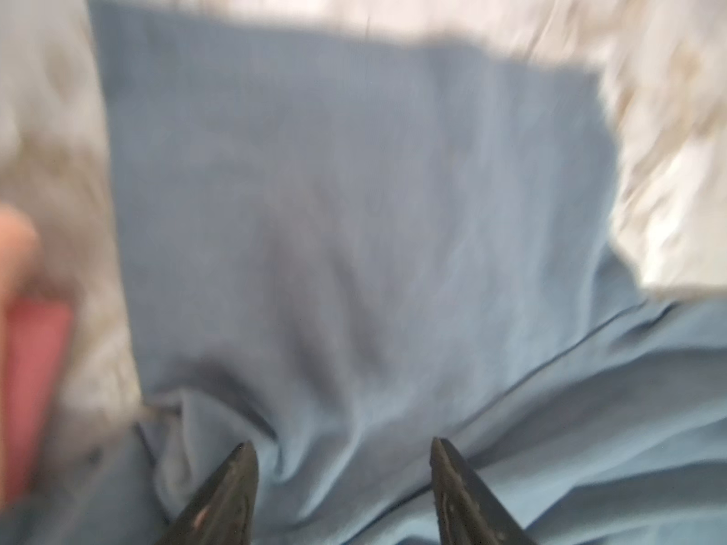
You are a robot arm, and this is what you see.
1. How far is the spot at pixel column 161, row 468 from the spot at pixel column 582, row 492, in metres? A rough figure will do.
0.18 metres
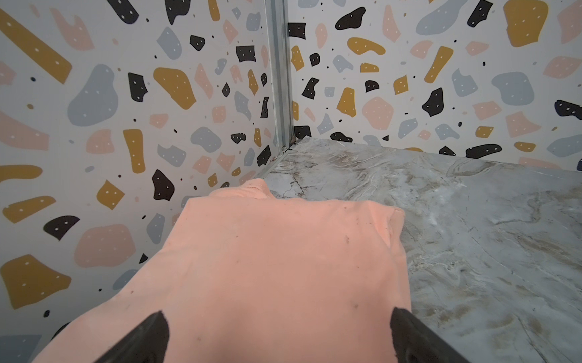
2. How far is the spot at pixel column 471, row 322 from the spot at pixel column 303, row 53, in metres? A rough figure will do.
0.47 metres
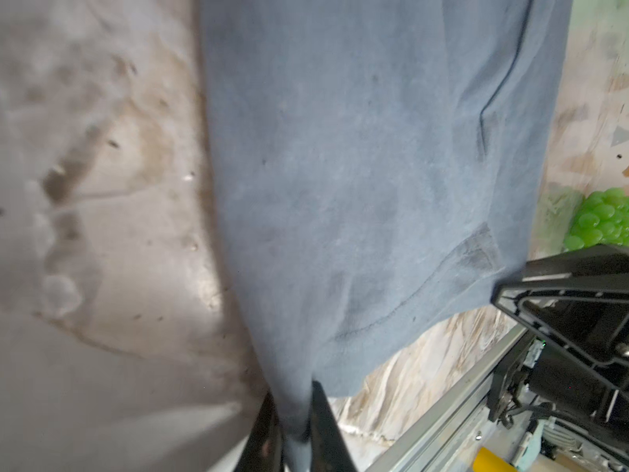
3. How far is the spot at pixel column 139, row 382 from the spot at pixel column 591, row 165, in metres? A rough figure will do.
0.53 metres
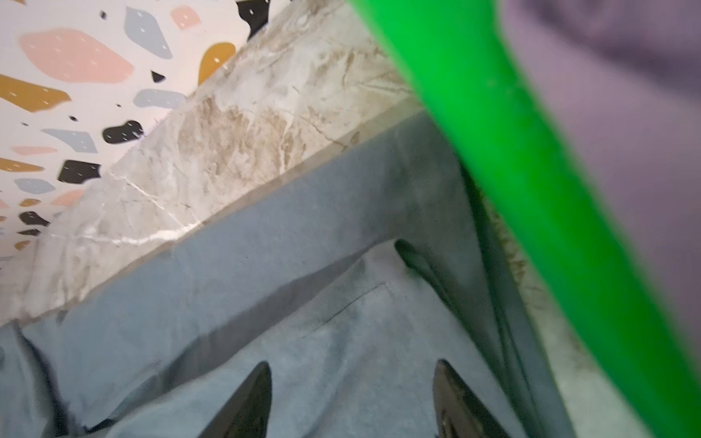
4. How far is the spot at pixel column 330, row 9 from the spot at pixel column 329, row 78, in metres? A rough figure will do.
0.04 metres
